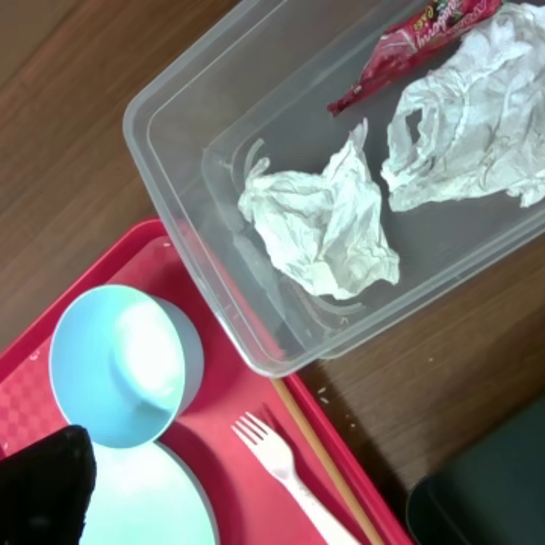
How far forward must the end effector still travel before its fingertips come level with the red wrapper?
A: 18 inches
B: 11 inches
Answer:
B
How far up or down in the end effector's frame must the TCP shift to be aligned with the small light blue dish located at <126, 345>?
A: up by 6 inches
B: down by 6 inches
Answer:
B
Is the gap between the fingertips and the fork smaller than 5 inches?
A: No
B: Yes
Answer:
A
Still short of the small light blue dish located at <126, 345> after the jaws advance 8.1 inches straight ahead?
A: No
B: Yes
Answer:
B
